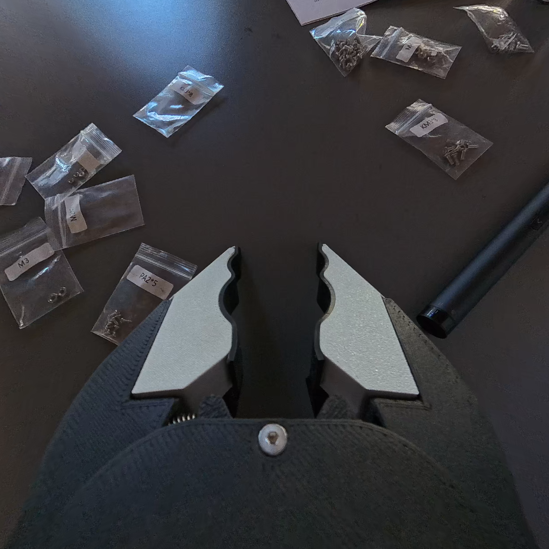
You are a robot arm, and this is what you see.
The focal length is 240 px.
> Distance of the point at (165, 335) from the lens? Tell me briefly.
The point at (165, 335) sits 8.0 centimeters from the camera.
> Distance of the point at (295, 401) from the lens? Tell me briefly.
The point at (295, 401) sits 12.9 centimeters from the camera.
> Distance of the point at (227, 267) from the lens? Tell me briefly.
The point at (227, 267) sits 11.3 centimeters from the camera.
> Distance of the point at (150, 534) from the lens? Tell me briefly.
The point at (150, 534) sits 4.0 centimeters from the camera.
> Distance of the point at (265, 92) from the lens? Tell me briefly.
The point at (265, 92) sits 18.8 centimeters from the camera.
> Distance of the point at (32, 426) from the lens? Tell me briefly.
The point at (32, 426) sits 13.4 centimeters from the camera.
